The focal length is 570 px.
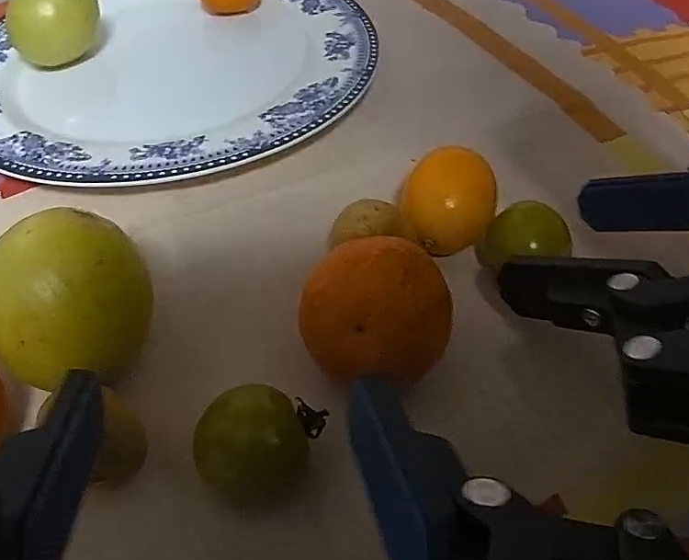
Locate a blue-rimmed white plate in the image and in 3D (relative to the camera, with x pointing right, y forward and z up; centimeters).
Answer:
[322,115], at (-0.7, 21.5, 6.4)

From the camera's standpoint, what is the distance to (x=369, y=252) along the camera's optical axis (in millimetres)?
144

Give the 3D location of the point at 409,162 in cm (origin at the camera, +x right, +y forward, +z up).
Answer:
(2.7, 22.0, 4.6)

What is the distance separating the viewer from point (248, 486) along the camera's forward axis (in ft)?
0.407

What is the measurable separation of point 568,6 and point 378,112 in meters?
0.214

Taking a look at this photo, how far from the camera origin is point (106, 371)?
0.440 ft

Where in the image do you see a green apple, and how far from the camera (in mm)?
[53, 19], 220 mm

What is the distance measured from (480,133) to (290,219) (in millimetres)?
99

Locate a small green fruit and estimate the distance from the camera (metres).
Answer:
(251,447), 0.123 metres

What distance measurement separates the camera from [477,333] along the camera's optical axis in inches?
6.85

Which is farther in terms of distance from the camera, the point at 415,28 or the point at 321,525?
the point at 415,28

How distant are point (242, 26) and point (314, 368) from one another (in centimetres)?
20.3

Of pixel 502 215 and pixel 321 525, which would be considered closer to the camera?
pixel 321 525

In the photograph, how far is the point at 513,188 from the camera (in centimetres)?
21.8

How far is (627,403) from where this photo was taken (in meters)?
0.099

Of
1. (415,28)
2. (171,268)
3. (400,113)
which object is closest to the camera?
(171,268)

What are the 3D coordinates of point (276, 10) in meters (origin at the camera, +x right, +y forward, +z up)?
(-0.033, 0.286, 0.149)

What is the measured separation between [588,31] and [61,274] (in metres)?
0.346

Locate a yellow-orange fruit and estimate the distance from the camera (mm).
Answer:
(447,199), 175 mm

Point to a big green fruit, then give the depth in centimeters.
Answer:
(65, 298), 12.2 centimeters

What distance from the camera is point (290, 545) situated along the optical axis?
0.424 feet

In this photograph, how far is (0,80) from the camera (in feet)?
0.750
